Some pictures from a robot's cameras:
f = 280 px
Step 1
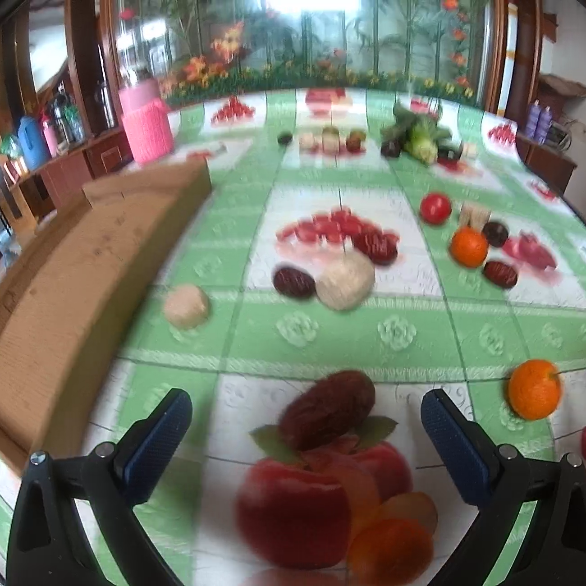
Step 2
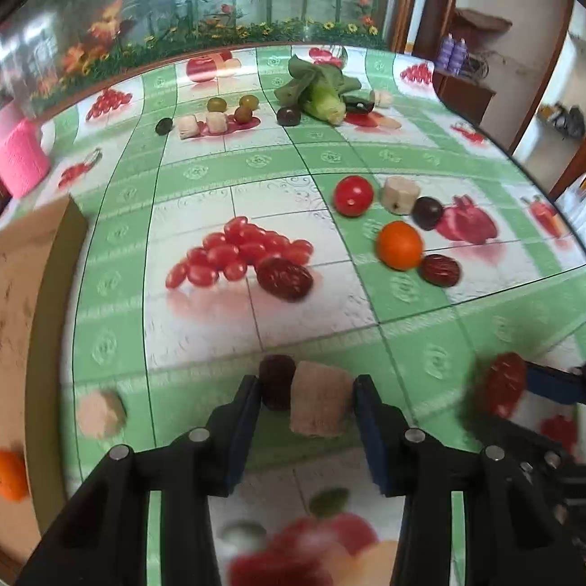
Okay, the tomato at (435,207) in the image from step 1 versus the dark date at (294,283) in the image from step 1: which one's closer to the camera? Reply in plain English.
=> Should be the dark date.
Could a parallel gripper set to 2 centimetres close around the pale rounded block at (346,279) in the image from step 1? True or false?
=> False
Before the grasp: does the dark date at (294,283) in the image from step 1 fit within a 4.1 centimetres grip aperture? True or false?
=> True
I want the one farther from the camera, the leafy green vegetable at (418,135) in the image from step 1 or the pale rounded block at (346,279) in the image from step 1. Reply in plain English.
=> Looks like the leafy green vegetable.
